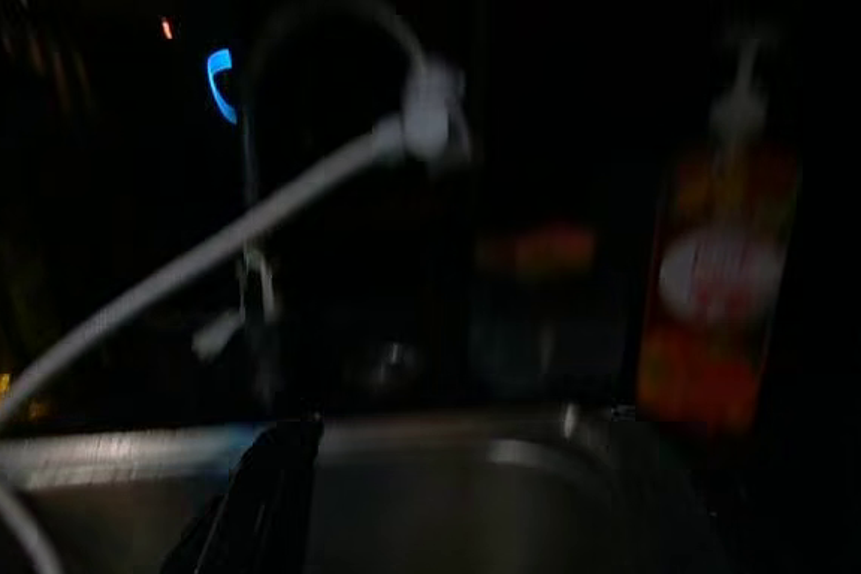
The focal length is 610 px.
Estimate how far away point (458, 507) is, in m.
0.507
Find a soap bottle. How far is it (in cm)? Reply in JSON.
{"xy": [727, 208], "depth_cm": 40.7}
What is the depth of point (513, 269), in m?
0.484
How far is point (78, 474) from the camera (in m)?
0.467
